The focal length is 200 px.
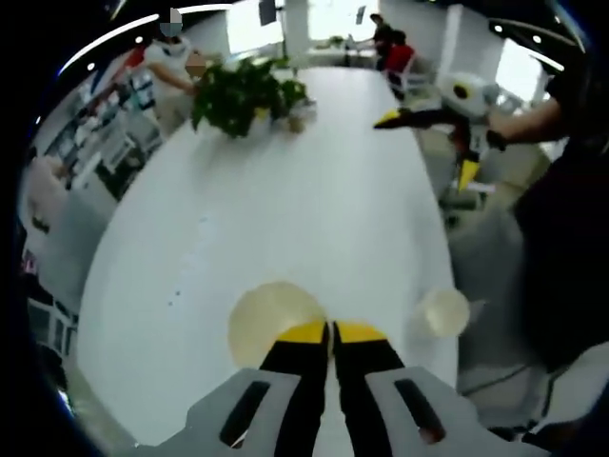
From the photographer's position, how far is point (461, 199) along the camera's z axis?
0.873m

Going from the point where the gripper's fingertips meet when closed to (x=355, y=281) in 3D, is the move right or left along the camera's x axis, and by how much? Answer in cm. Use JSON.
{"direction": "right", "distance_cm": 5.8}

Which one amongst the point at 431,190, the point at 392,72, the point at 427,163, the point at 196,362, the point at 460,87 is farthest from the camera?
the point at 392,72

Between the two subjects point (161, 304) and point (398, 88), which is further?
point (398, 88)

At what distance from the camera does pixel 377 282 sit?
0.367 meters

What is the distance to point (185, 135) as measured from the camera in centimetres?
73.9

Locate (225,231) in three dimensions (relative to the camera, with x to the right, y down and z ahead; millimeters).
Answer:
(-232, -6, 432)

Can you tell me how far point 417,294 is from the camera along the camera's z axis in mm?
350

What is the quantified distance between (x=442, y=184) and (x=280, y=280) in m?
0.988

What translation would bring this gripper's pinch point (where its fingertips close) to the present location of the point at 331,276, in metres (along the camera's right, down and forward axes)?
(0.014, 0.029, 0.251)

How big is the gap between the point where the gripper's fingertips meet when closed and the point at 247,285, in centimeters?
28.8

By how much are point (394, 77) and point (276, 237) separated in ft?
8.677

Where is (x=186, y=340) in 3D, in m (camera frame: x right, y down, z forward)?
(-0.280, 0.214, 0.296)

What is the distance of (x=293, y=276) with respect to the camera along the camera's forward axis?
1.232 feet

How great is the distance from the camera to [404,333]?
31.2cm

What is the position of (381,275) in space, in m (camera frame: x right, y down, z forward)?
(0.107, 0.079, 0.374)

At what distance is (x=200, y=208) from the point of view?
0.474 meters

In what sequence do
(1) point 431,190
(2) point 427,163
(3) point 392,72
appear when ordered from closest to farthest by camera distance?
1. (1) point 431,190
2. (2) point 427,163
3. (3) point 392,72

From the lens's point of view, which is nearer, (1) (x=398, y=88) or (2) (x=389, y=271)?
(2) (x=389, y=271)

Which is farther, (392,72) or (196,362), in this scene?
(392,72)

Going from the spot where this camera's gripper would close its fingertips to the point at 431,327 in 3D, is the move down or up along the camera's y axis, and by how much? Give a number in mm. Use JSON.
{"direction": "down", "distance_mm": 78}

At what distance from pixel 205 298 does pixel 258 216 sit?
22.2 centimetres

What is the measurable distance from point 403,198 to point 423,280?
0.700ft

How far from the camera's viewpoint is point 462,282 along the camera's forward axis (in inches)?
14.23

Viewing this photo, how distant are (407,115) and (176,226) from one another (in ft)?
1.930

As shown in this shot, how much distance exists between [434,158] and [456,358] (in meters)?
1.143

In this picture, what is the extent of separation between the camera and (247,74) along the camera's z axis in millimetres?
420
